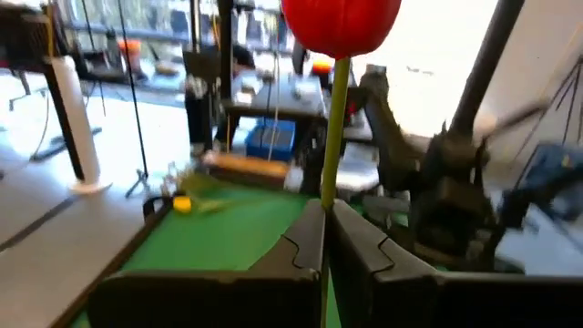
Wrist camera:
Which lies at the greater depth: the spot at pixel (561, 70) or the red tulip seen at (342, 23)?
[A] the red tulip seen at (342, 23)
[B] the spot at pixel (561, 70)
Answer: B
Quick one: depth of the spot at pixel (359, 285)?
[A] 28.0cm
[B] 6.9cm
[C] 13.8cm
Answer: B
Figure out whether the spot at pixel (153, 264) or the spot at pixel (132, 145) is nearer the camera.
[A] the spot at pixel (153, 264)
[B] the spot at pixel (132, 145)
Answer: A
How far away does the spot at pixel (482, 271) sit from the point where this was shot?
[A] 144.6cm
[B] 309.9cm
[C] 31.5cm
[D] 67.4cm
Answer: C
